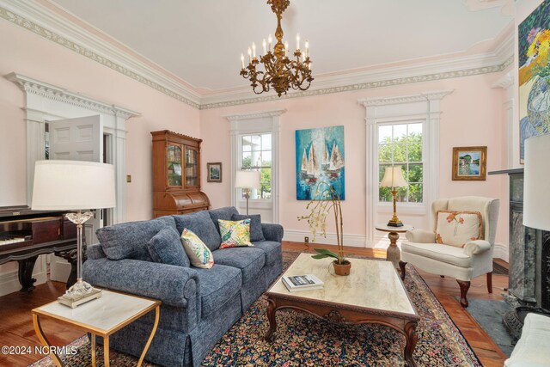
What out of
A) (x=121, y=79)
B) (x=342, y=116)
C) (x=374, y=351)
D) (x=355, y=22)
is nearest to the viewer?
(x=374, y=351)

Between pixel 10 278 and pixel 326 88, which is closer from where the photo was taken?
pixel 10 278

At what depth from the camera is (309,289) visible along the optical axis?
1.83 metres

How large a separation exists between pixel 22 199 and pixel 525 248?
4.94 m

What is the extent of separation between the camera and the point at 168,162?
4.31 meters

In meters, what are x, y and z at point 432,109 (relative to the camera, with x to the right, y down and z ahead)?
(2.61, -1.22, 4.06)

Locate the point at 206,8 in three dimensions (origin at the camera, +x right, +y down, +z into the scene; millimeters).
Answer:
(-772, -1980, 2770)

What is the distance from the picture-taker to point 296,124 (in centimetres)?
490

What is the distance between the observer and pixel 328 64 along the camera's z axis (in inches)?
163

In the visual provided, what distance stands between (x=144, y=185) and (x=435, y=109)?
5.08m

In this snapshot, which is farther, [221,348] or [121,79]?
[121,79]

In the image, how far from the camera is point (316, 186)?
4.70 meters

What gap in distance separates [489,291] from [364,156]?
255 cm

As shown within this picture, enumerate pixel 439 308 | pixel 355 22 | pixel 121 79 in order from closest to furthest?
1. pixel 439 308
2. pixel 355 22
3. pixel 121 79

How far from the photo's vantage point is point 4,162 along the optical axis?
2.55 meters

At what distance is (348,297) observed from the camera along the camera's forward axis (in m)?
1.70

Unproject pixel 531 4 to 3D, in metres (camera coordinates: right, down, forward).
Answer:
(2.27, -1.58, 2.17)

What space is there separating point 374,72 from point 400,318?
4.06 m

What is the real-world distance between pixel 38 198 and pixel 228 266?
4.52ft

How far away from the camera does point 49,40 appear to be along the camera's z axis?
293 cm

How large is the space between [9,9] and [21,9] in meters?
0.10

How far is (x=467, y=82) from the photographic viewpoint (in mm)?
3934
